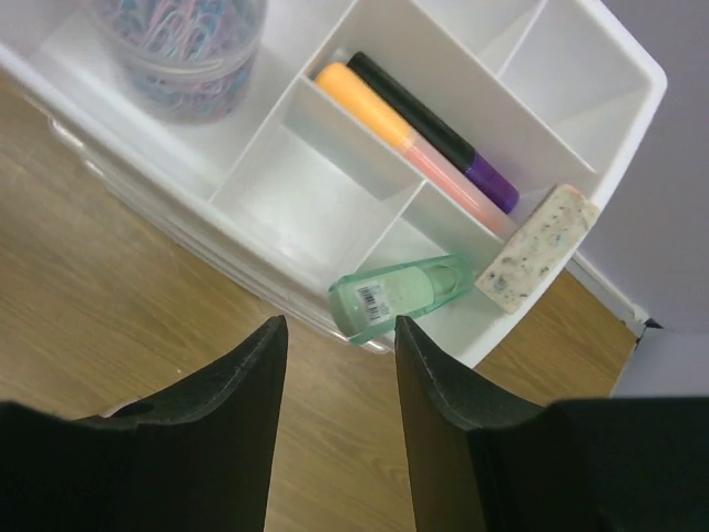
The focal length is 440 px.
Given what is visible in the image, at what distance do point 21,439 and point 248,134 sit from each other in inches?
6.84

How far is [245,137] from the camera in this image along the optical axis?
19.3 centimetres

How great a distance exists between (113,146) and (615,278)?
552 mm

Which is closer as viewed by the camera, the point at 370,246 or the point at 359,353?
the point at 370,246

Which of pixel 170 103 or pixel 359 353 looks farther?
pixel 359 353

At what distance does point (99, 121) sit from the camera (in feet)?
0.52

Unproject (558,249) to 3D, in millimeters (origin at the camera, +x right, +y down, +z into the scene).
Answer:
(79, -7, 169)

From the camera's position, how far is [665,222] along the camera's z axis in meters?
0.41

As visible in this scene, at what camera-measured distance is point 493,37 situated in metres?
0.22

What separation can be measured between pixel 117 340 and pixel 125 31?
10.79 inches

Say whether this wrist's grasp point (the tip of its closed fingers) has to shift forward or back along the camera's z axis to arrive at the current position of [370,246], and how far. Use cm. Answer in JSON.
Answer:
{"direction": "forward", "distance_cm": 2.9}

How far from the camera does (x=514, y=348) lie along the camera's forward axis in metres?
0.48

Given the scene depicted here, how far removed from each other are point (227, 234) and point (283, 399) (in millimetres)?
261

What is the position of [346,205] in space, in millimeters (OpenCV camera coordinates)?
(-5, -30, 207)

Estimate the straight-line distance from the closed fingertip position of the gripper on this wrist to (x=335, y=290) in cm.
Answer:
2.1

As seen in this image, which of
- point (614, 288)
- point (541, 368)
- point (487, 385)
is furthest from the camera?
point (614, 288)

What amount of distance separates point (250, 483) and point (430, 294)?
0.11 meters

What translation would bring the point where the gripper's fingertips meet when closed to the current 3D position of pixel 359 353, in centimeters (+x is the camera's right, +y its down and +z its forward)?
(0.8, 6.2, 27.1)

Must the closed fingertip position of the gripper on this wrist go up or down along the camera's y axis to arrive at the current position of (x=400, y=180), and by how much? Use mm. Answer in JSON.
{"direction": "up", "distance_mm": 57}

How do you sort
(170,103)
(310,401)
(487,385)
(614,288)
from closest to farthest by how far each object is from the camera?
(487,385)
(170,103)
(310,401)
(614,288)

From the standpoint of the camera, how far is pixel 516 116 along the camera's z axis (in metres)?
0.19

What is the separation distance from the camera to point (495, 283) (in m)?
0.17

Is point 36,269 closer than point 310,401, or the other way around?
point 36,269

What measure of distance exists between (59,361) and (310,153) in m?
0.28

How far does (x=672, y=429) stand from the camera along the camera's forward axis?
0.105 feet

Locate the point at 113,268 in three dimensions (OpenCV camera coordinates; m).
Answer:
(-0.201, 0.000, 0.355)

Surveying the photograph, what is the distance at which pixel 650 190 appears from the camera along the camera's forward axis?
1.276 ft
